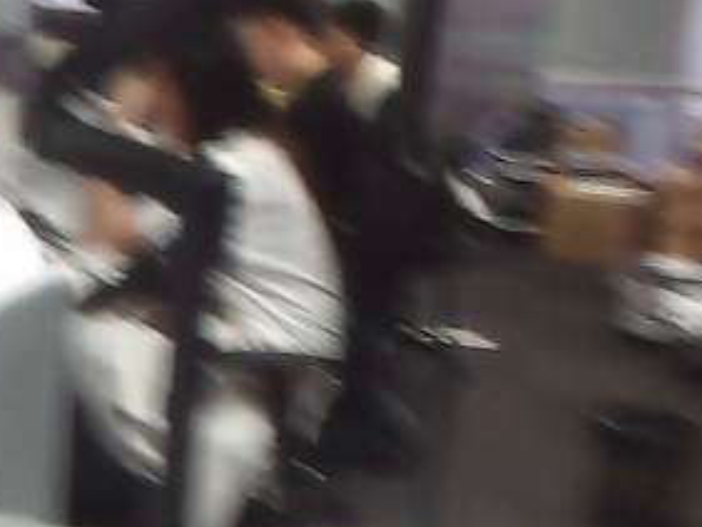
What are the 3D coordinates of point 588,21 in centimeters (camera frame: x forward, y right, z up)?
(495.4, 98.5, 101.5)

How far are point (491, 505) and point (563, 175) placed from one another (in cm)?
248.1

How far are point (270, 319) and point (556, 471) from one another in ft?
5.416

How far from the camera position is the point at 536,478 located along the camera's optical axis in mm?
3086

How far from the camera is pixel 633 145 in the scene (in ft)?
16.578

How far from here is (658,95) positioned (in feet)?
16.431

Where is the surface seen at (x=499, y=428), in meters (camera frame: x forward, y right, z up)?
(3.389, 0.434, -0.490)

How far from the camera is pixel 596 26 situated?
4.960 metres

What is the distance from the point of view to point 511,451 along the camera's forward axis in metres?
3.236

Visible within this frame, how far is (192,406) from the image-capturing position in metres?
0.898

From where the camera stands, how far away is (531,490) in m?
2.996

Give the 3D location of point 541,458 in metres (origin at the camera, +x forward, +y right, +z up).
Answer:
(3.221, 0.528, -0.548)

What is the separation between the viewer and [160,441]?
35.58 inches

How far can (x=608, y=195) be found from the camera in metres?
5.043
